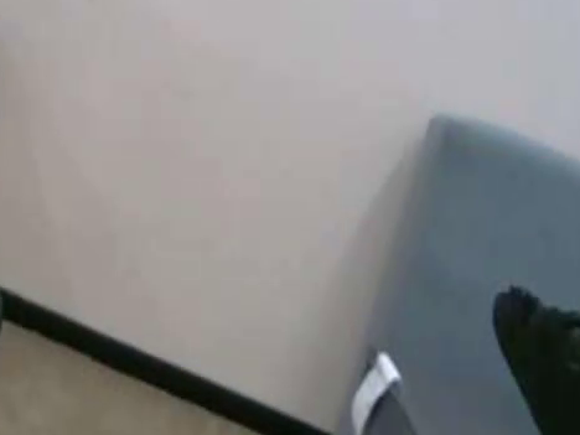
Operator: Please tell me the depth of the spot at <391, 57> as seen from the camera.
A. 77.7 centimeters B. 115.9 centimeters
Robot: B
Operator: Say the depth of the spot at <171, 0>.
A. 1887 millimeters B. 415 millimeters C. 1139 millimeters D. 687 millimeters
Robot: C
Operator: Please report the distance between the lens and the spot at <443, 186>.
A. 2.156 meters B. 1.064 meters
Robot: B
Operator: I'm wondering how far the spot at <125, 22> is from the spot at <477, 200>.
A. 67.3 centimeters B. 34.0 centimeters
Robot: A
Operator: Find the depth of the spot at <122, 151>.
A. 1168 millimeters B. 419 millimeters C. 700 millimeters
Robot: A
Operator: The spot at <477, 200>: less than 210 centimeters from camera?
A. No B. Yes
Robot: B
